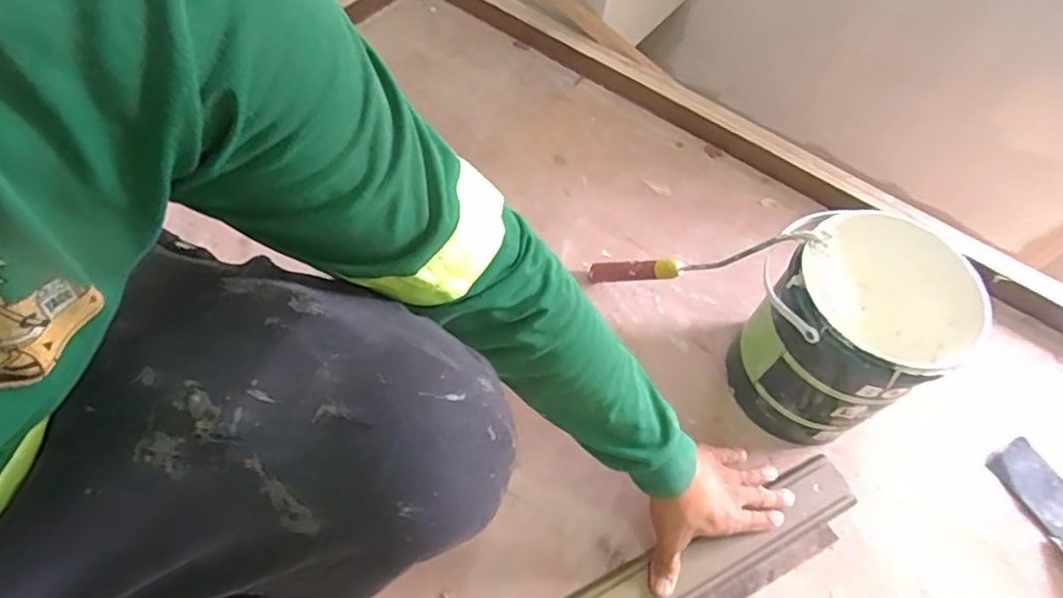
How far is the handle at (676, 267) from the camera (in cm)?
68.8
